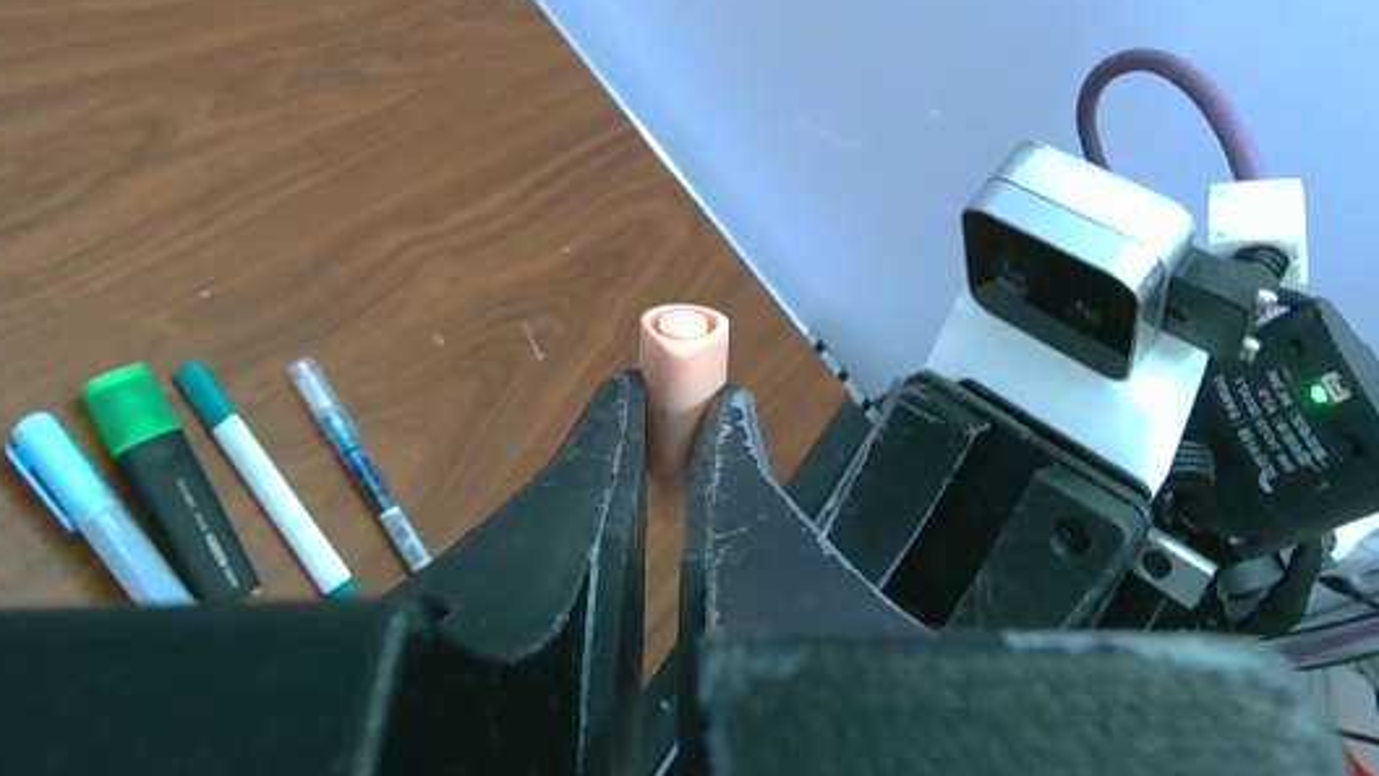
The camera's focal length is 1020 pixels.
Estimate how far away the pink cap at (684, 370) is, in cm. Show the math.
Physical size ≈ 2.3 cm
Endpoints: (684, 304), (684, 474)
Size in the image = 474 - 304 = 170 px
Distance from the camera = focal length × physical size / size in the image = 1020 × 2.3 / 170 = 13.8 cm
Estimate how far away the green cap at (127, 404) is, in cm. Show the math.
Physical size ≈ 3.2 cm
Endpoints: (112, 371), (145, 442)
Size in the image = √((145 - 112)² + (442 - 371)²) = 78 px
Distance from the camera = focal length × physical size / size in the image = 1020 × 3.2 / 78 = 41.8 cm
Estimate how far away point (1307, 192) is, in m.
0.65
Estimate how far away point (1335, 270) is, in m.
0.67
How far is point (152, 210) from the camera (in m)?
0.47
